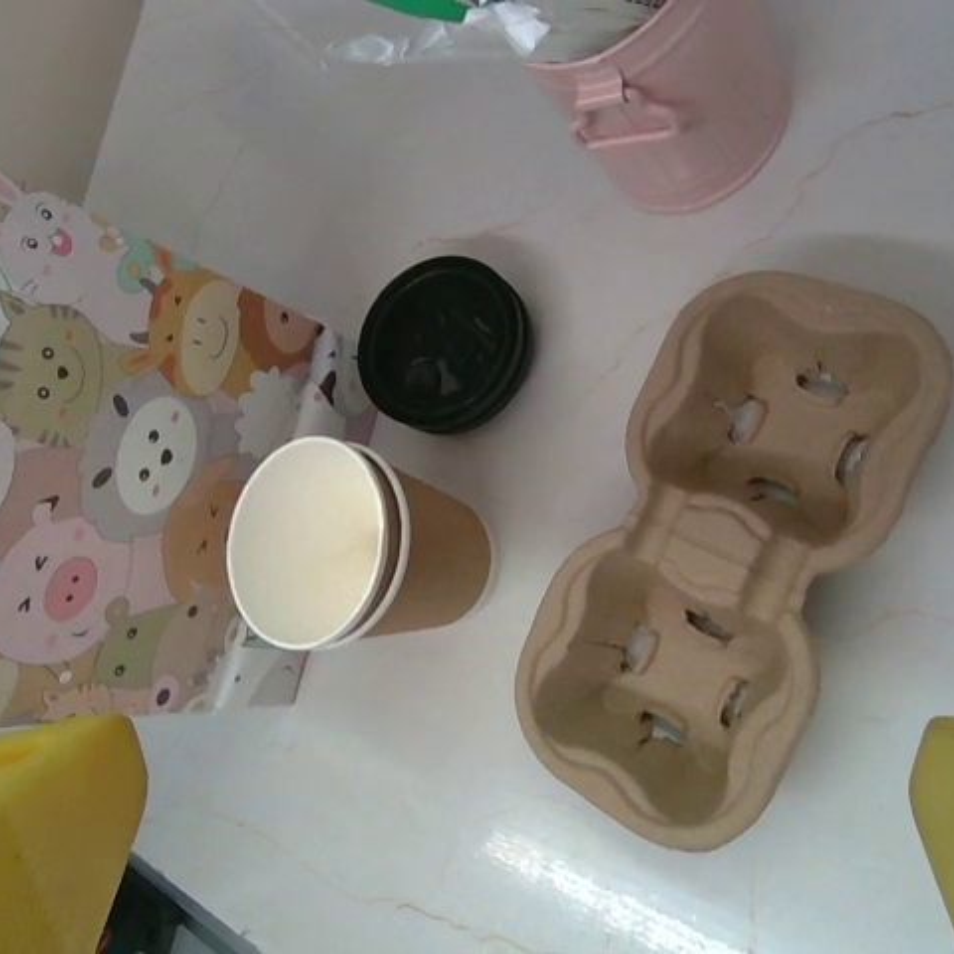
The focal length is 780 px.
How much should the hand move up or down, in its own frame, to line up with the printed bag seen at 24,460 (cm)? It's 4.5 centimetres down in the gripper's frame.
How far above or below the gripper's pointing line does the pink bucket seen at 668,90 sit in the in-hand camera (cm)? That's 7.1 centimetres up, gripper frame.
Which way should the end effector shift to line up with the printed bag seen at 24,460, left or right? Going by the photo, left.
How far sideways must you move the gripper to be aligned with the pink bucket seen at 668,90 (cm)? Best guess: 5.4 centimetres right.
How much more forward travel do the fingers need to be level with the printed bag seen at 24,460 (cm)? Still 17.6 centimetres.
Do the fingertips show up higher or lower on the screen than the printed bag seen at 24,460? In the frame, the fingertips appear lower than the printed bag seen at 24,460.
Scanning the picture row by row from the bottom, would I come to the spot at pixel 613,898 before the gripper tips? Yes.
